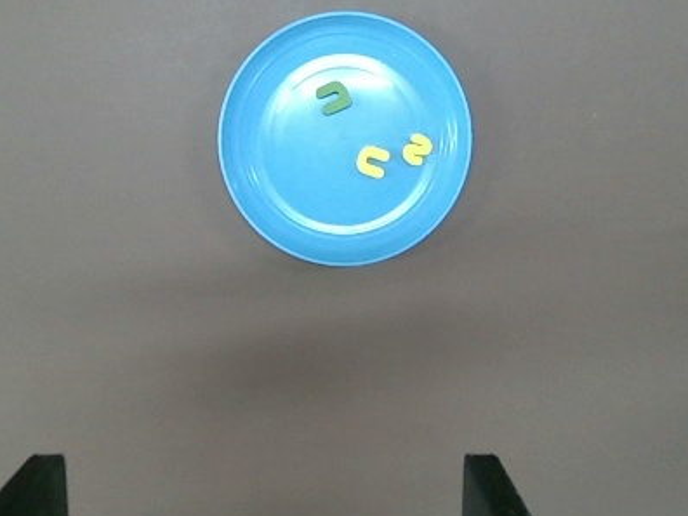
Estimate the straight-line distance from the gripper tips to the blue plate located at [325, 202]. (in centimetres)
39.0 cm
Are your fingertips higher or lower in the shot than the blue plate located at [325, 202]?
lower
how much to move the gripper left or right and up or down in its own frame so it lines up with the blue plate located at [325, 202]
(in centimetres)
right by 2.3 cm; up by 3.8 cm
